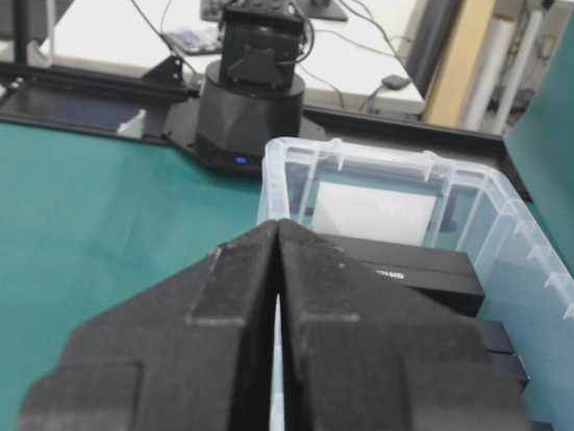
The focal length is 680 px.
farther from lens, pixel (464, 289) or pixel (332, 61): Pixel (332, 61)
distance from pixel (3, 208) to pixel (332, 61): 80.2 centimeters
estimated 3D distance, pixel (488, 225) to pixel (214, 334): 45.1 centimeters
lens-to-pixel (3, 208) distance: 64.3 centimeters
shallower of pixel (488, 225) and pixel (74, 217): Pixel (488, 225)
closest between pixel (214, 334) and pixel (516, 7): Pixel (214, 334)
